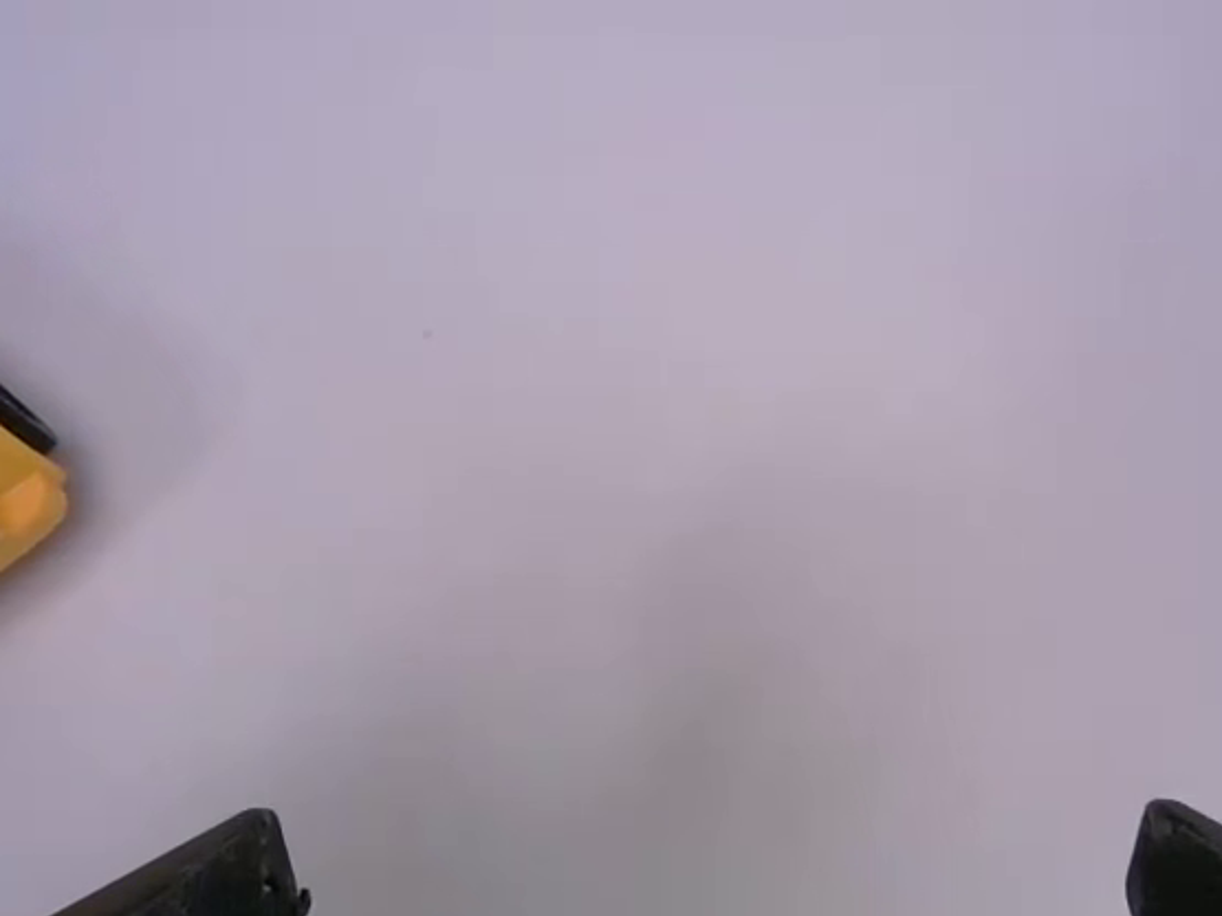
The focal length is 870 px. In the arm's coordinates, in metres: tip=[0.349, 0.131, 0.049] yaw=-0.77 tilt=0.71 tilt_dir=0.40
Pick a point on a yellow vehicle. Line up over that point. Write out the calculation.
Yellow vehicle: pixel (27, 503)
Spot straight below the gripper: (578, 786)
Gap right in the image: about -0.095 m
Gap up in the image: about 0.050 m
Image right, in the arm's axes = (cos(yaw), sin(yaw)) = (cos(-0.77), sin(-0.77)) = (0.718, -0.696)
Image up, in the arm's axes = (-sin(yaw), cos(yaw)) = (0.696, 0.718)
Move = gap right * image right + gap up * image up = -0.095 * (0.718, -0.696) + 0.050 * (0.696, 0.718) = (-0.033, 0.102) m
Goal = tip + move = (0.349, 0.131) + (-0.033, 0.102) = (0.316, 0.233) m
Length of the move = sqrt((-0.033)^2 + 0.102^2) = 0.107 m
Lined up before moving (within 0.02 m)? 0.107 >= 0.02, so no
